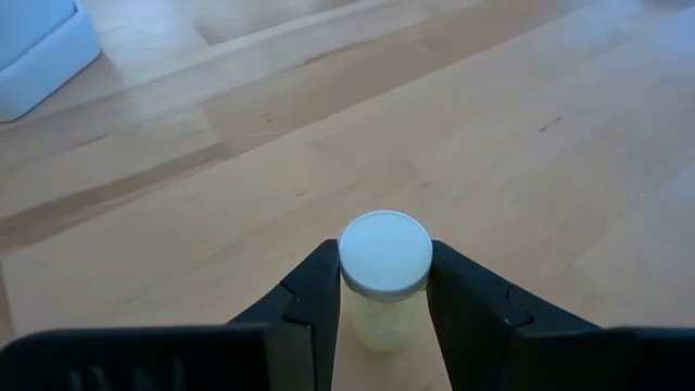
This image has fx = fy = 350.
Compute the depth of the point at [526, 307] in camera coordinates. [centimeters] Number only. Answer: 6.5
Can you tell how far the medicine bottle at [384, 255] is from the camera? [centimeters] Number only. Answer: 9.6
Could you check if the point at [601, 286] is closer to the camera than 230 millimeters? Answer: yes
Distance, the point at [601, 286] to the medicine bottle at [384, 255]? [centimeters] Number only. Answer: 13.4
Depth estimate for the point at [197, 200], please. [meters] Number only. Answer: 0.173
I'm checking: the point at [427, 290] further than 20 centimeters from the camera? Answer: no
